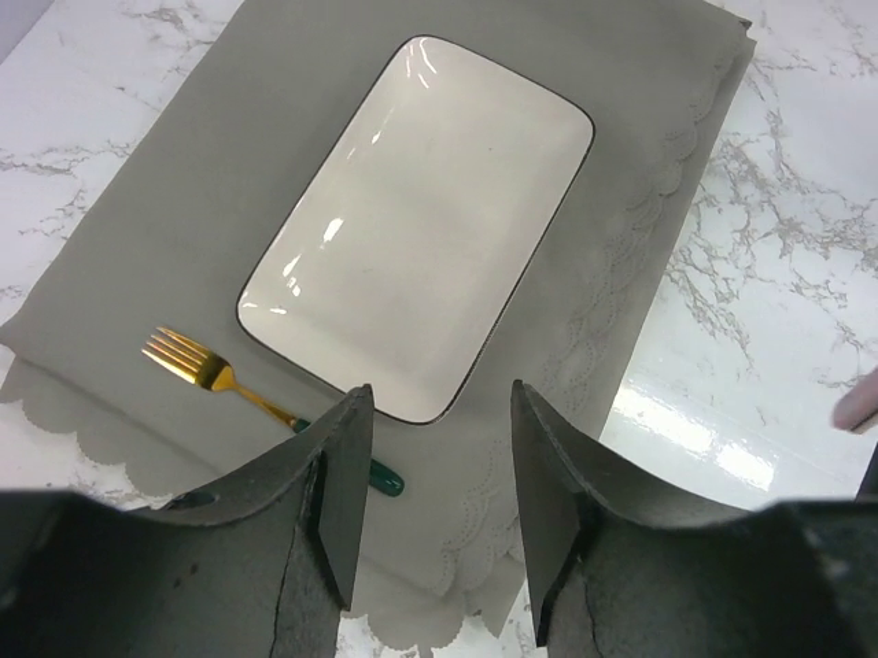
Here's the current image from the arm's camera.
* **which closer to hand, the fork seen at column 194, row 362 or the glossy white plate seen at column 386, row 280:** glossy white plate
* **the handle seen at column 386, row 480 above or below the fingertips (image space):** below
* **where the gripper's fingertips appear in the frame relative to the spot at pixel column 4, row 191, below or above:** below
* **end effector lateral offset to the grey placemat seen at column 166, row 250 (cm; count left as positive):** 19.5
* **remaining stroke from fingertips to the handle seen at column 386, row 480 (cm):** 6.5
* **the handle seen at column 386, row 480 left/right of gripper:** left
